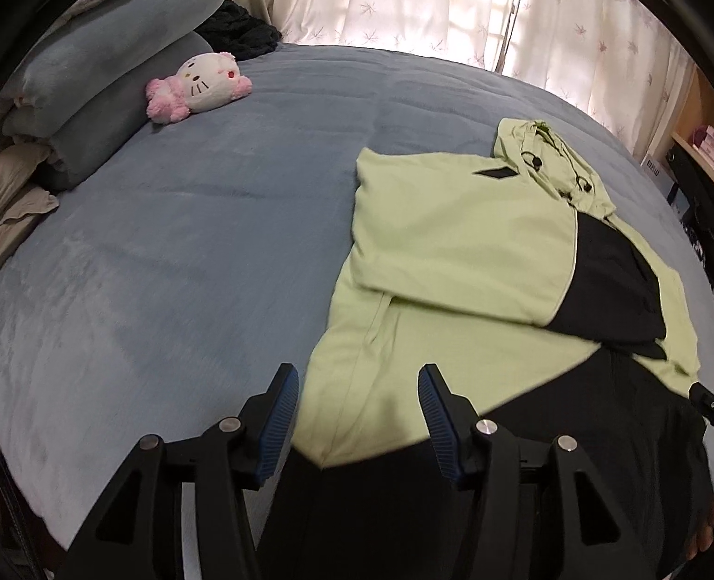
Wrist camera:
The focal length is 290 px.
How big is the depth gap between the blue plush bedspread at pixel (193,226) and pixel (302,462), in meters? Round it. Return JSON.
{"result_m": 0.11}
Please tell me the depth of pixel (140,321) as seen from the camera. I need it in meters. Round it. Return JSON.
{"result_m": 0.19}
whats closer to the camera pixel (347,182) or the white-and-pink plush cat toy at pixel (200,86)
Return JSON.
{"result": "pixel (347,182)"}
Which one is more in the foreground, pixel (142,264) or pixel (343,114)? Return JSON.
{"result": "pixel (142,264)"}
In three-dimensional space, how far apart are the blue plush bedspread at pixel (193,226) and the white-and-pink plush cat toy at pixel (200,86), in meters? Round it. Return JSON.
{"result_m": 0.39}
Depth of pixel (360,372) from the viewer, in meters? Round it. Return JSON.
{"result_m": 0.18}
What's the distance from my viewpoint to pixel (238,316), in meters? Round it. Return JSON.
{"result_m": 0.20}
